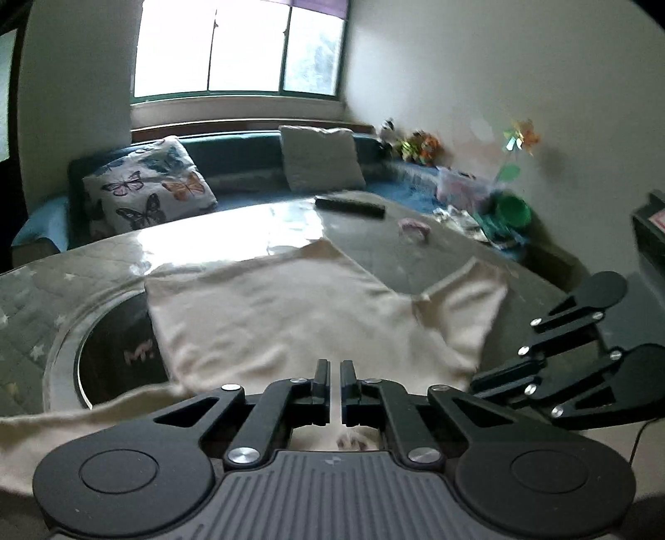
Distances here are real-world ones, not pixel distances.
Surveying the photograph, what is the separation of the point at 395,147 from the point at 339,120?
0.881 meters

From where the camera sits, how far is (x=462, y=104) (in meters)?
1.786

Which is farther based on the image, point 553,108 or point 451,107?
point 451,107

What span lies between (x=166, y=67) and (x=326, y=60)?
1.557 meters

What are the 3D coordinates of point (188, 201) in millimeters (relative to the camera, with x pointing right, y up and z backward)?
(-725, 451, -1377)

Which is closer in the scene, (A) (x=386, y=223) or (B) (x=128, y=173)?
(A) (x=386, y=223)

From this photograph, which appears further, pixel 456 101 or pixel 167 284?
pixel 456 101

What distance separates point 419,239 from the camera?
0.582m

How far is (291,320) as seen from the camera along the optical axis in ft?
1.108

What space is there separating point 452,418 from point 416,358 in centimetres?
22.6

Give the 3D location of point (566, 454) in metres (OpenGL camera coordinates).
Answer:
(0.055, -0.038, -0.050)

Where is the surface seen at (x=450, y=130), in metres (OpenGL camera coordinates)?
(0.870, 1.202, -1.952)

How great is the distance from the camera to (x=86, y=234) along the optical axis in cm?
112.9

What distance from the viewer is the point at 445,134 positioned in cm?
200.2

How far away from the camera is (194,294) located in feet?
1.172

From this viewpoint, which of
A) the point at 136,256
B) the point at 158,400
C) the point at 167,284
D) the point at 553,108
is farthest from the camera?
the point at 553,108

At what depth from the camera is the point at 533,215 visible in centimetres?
164.1

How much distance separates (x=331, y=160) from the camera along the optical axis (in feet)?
6.549

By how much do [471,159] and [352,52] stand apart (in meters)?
1.702

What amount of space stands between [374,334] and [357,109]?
2.925 m

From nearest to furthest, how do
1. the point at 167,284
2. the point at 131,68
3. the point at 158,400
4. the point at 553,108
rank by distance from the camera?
the point at 158,400
the point at 167,284
the point at 131,68
the point at 553,108

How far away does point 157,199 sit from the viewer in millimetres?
1257

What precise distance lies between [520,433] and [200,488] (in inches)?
2.91
